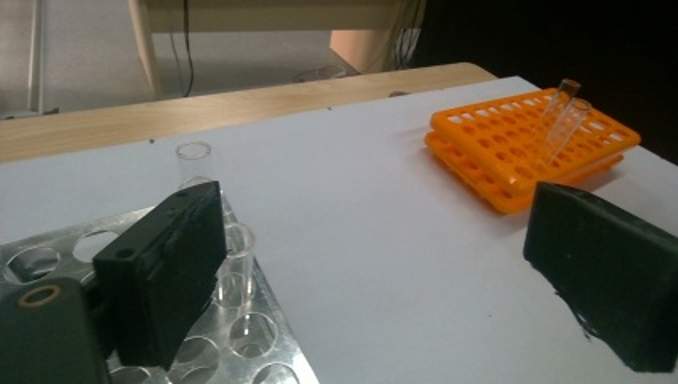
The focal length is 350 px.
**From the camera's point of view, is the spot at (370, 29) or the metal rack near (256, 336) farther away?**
The spot at (370, 29)

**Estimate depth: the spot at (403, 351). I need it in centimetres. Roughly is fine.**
22cm

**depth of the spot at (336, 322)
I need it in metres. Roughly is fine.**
0.23m

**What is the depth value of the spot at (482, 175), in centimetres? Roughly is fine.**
34cm

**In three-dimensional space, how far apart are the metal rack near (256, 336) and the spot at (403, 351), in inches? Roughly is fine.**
5in

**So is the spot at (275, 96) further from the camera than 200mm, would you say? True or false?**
True

